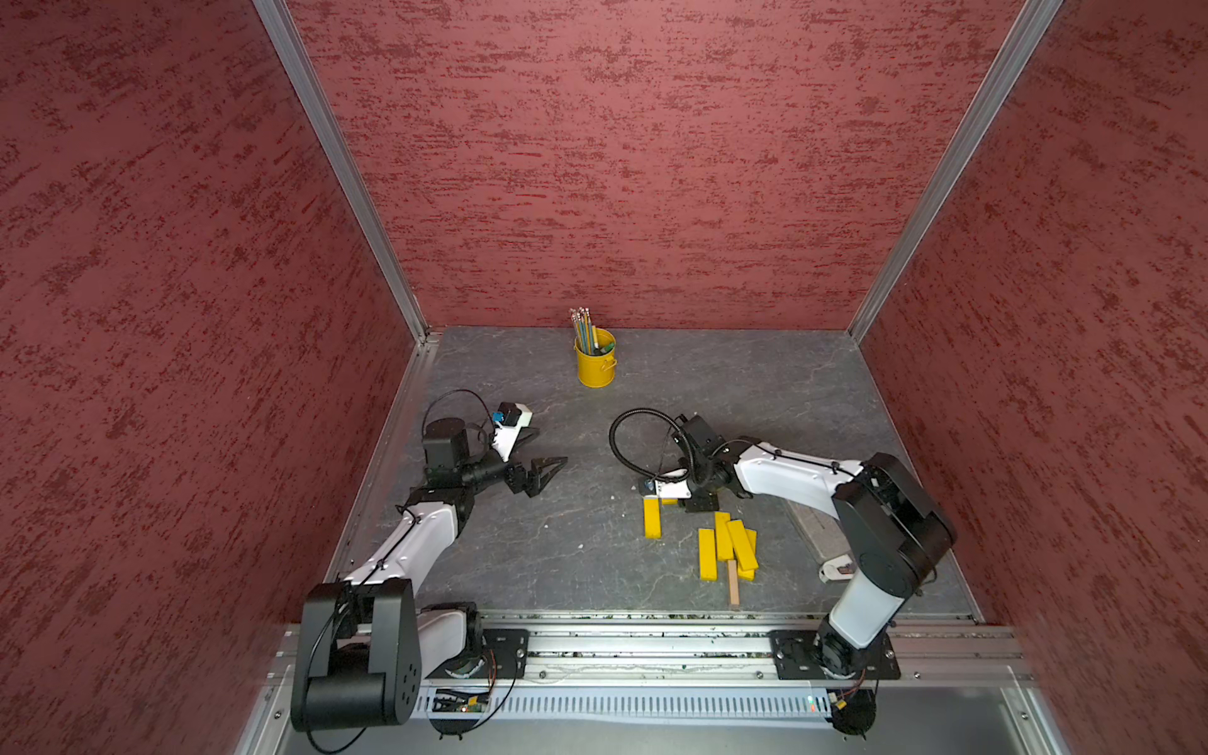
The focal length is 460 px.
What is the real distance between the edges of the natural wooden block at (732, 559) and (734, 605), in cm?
7.5
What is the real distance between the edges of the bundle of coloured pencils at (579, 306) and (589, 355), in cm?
11.4
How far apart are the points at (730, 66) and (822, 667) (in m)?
1.01
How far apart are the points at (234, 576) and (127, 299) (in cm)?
41.1
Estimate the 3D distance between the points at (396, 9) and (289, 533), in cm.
88.5
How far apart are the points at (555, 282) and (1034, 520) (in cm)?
104.0
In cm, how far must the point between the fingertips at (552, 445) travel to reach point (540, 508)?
16.9
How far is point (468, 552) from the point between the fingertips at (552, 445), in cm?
26.9
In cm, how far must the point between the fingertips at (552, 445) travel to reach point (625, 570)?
27.1
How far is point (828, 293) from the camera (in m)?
1.17
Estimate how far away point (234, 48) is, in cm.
67.3
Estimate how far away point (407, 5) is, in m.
0.72
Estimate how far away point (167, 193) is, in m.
0.57
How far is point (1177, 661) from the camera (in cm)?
55.2
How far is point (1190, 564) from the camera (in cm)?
54.0
